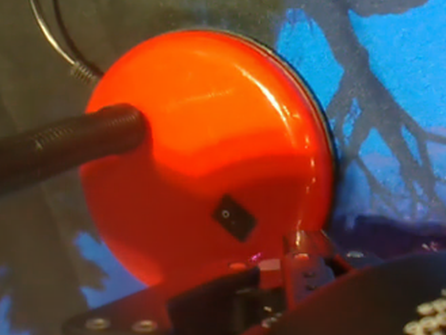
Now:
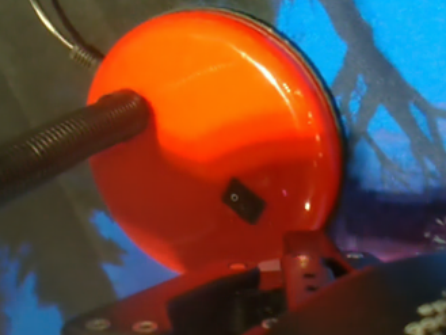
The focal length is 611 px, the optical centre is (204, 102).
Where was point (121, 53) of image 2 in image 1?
[122, 69]
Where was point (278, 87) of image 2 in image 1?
[276, 105]
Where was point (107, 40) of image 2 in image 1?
[108, 59]
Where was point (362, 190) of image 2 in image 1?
[351, 213]
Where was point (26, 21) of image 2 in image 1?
[29, 38]
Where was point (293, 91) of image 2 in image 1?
[290, 111]
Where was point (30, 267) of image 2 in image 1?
[6, 291]
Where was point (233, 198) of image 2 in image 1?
[224, 215]
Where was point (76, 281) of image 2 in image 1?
[54, 306]
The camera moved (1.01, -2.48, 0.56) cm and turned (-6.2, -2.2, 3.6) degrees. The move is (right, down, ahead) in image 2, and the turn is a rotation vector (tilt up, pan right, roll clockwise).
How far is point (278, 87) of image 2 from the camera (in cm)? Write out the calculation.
Same point in image 1: (276, 105)
Lens distortion: small
With the camera's turn undone = (276, 105) rotated by (6.2, 2.2, -3.6) degrees = (298, 33)
Parallax in y = 33 − 87 = -54 px
Pixels from centre = 33 − 102 = -69 px
Depth = (focal length × move down − pixels from centre × move ahead) / parallax = (611 × (-2.48) − (-69) × 0.56) / (-54) = (-1515.28 − (-38.64)) / (-54) = -1476.64 / (-54) = 27.3 cm
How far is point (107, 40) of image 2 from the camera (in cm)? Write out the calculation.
Same point in image 1: (108, 59)
Lens distortion: small
With the camera's turn undone = (108, 59) rotated by (6.2, 2.2, -3.6) degrees = (126, -2)
Parallax in y = -2 − 40 = -42 px
Pixels from centre = -2 − 102 = -104 px
Depth = (focal length × move down − pixels from centre × move ahead) / parallax = (611 × (-2.48) − (-104) × 0.56) / (-42) = (-1515.28 − (-58.24)) / (-42) = -1457.04 / (-42) = 34.7 cm
